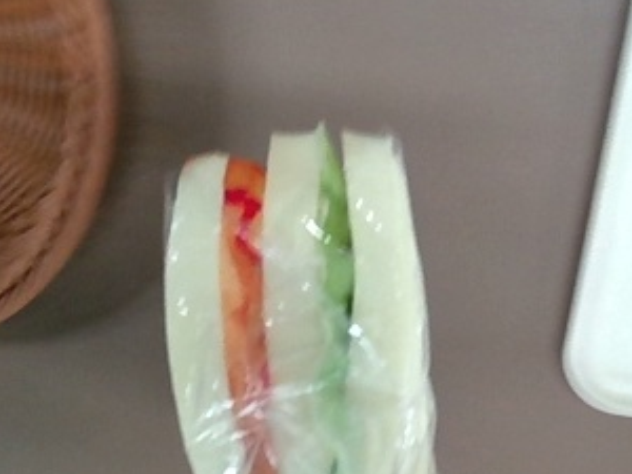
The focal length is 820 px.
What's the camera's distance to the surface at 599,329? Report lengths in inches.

It's roughly 16.2 inches from the lens.

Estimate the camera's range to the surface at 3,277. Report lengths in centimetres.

42.3 centimetres.

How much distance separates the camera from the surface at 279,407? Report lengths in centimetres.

I'd estimate 13.0 centimetres.

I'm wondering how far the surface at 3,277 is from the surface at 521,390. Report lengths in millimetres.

Roughly 271 millimetres.

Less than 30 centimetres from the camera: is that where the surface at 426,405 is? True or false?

true

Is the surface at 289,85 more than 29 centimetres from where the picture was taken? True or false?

true

